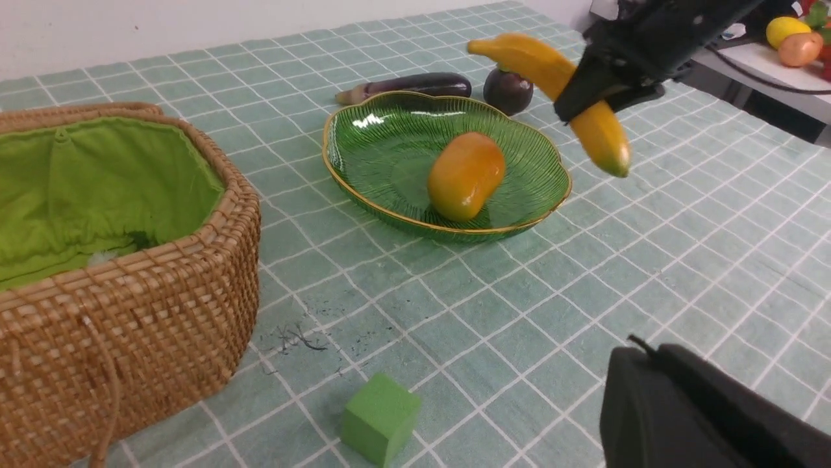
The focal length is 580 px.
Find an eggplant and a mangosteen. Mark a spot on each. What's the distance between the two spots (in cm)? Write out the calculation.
Eggplant: pixel (416, 84), depth ≈ 71.1 cm
Mangosteen: pixel (508, 91), depth ≈ 73.4 cm
Gap in the image plane ≈ 11.5 cm
Depth gap = 73.4 - 71.1 = 2.3 cm
Distance = √(gap in the image plane² + depth gap²) = √(11.5² + 2.3²) = 11.7 cm
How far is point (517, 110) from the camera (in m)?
0.76
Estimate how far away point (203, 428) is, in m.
0.37
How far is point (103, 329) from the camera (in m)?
0.29
